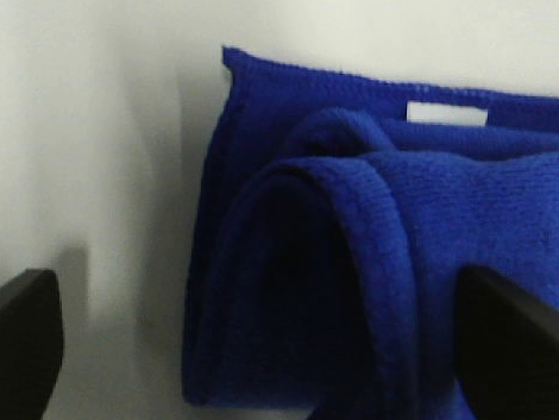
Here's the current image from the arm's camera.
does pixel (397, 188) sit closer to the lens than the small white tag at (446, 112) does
Yes

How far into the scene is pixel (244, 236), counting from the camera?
Approx. 13.6 cm

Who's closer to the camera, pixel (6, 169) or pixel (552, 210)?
Pixel (552, 210)

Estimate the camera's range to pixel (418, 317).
Approx. 11.3 cm

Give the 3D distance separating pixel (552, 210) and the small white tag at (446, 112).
Approx. 5.8 cm

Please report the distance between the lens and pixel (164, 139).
Approx. 16.2 cm

